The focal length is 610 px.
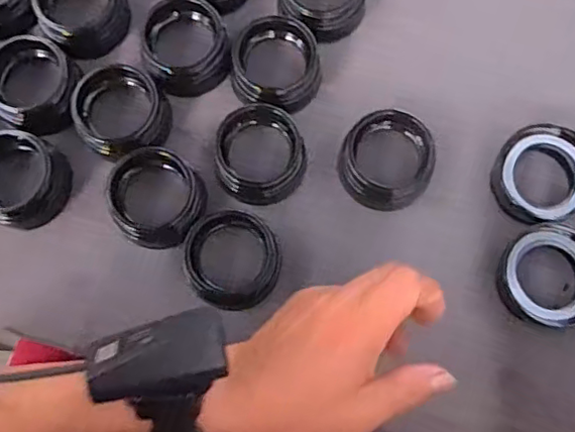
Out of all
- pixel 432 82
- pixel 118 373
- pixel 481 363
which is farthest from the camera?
pixel 432 82

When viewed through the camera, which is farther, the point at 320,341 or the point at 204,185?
the point at 204,185

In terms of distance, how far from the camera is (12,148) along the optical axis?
42.3cm

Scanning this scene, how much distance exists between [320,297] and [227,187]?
13.9 cm

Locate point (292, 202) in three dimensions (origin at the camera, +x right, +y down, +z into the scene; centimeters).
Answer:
(0.3, -1.0, 44.5)

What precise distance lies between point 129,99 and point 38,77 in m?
0.072

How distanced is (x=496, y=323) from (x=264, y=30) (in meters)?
0.262

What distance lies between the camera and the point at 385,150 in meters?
0.443

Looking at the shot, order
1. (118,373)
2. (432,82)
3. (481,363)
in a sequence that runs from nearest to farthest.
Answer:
1. (118,373)
2. (481,363)
3. (432,82)

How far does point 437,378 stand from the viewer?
1.099 feet

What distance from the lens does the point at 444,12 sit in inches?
18.84

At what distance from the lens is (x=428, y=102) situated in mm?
463

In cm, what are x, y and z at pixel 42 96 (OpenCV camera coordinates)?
(-18.3, -8.9, 46.1)

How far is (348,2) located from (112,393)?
0.324 meters

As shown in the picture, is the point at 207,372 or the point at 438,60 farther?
the point at 438,60

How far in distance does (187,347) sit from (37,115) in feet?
0.814

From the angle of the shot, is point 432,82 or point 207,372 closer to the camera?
point 207,372

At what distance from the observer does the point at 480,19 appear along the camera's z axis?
0.478 m

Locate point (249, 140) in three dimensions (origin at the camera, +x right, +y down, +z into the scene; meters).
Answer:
(-0.027, -0.054, 0.446)

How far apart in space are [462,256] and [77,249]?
272 millimetres

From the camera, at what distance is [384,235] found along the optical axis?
0.437m

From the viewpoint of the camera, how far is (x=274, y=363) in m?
0.324

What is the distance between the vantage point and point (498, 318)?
16.65 inches
